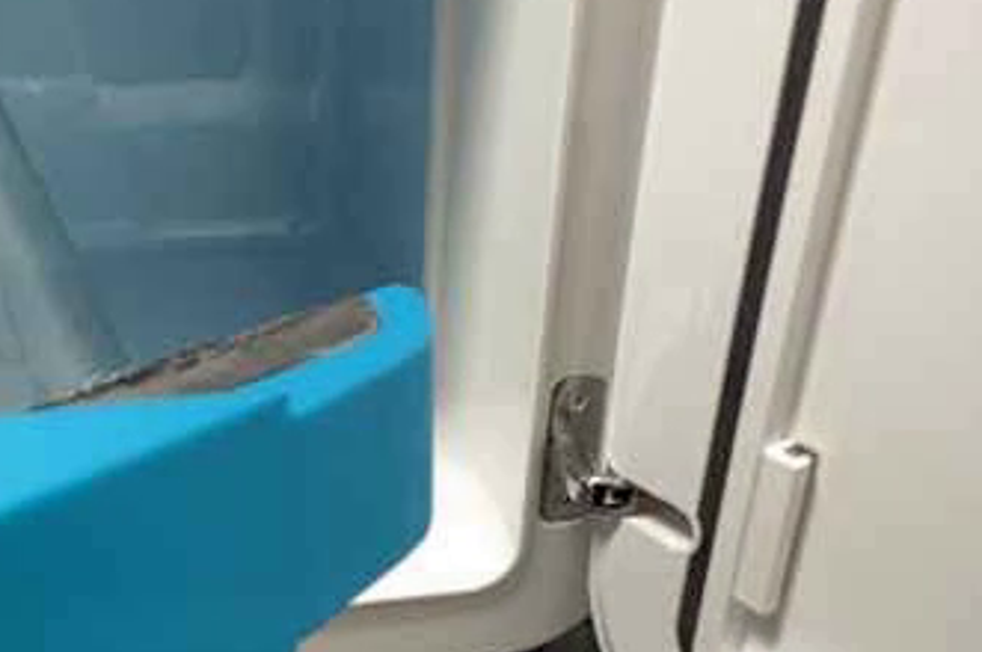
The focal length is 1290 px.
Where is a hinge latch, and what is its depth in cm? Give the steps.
Location: (580, 484)
Opposite edges: (588, 377), (588, 517)
Span in the image = 517 - 377 = 140 px
Actual span ≈ 2.8 cm
Depth = focal length * actual span / span in the image = 1290 * 2.8 / 140 = 25.8 cm
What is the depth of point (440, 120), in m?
0.310
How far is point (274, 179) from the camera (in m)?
0.439
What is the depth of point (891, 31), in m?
0.193
